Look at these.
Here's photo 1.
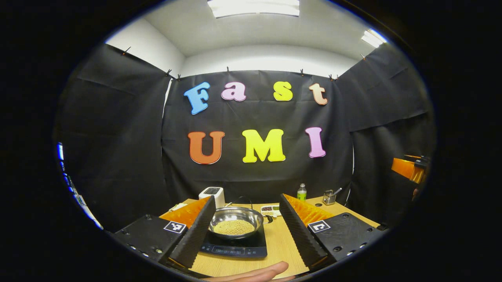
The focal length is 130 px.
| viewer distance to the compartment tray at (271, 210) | 27.1 inches |
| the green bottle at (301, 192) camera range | 25.9 inches |
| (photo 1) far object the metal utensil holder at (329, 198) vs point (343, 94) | Point (343, 94) |
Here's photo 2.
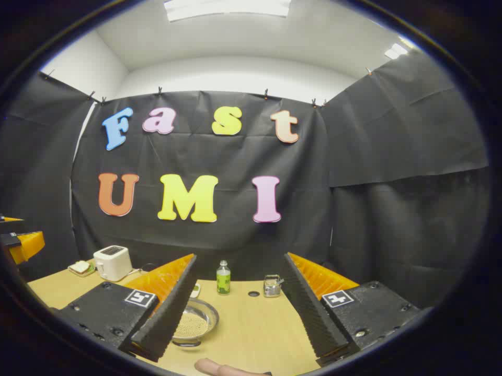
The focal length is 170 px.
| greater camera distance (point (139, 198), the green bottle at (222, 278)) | Point (139, 198) |
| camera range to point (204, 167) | 39.1 inches |
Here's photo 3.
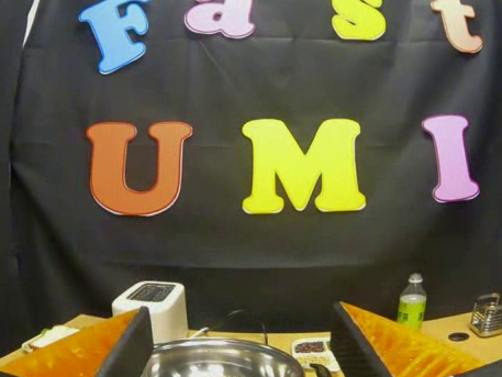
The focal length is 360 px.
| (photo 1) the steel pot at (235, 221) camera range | 19.7 inches |
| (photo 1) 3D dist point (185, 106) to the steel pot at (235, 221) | 44.1 inches |
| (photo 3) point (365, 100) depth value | 38.7 inches |
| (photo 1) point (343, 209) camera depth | 19.5 inches |
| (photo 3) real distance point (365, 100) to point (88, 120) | 33.1 inches |
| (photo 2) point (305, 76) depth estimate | 67.3 inches |
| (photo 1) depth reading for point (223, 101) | 41.4 inches |
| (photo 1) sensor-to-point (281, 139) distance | 39.5 inches |
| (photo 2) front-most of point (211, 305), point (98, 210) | Point (211, 305) |
